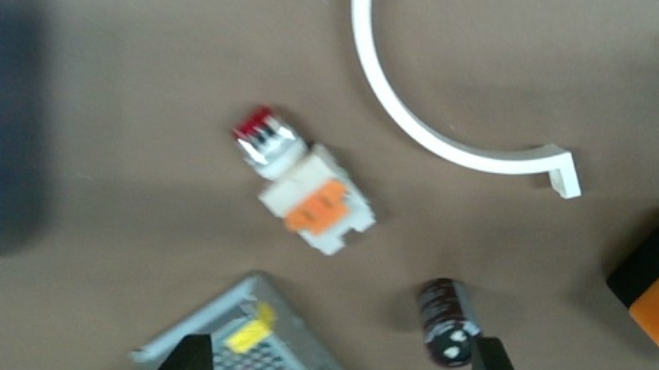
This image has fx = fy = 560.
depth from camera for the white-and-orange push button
27.3 cm.

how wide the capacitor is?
2.7 cm.

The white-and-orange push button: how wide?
4.1 cm.

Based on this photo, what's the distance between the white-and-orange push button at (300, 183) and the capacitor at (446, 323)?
10.2 cm.

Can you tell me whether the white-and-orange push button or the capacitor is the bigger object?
The white-and-orange push button.

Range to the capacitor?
28.1 cm.

